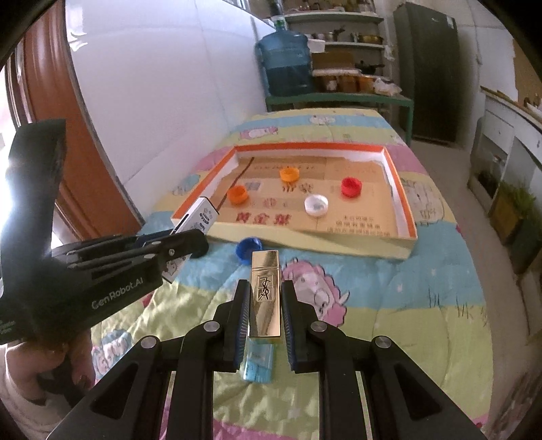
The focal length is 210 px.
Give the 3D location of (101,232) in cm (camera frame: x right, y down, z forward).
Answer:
(-27.4, 0.1, 26.4)

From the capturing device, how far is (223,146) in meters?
0.523

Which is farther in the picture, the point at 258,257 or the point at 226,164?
the point at 226,164

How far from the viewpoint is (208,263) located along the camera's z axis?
0.792 ft

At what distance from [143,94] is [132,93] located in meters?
0.030

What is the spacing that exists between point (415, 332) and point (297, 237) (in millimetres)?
156

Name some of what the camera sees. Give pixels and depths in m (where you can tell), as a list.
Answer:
- light blue box (257, 364): 0.142 m
- cartoon-print quilt (390, 305): 0.165 m
- gold rectangular box (265, 291): 0.118 m
- tray (339, 244): 0.207 m
- blue cap (248, 248)

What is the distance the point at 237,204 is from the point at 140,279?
0.226m

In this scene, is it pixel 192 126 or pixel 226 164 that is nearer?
pixel 226 164

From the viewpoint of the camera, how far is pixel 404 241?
177 millimetres

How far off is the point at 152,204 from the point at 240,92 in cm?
59.8

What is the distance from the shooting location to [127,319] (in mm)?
197

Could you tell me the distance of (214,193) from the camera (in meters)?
0.345

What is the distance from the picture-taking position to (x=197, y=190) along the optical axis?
31.4 centimetres

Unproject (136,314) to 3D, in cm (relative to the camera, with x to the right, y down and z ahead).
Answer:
(-15.8, 10.0, 20.1)

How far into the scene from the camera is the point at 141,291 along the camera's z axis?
95 mm

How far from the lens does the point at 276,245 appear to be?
0.236 m

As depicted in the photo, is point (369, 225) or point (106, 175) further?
point (106, 175)
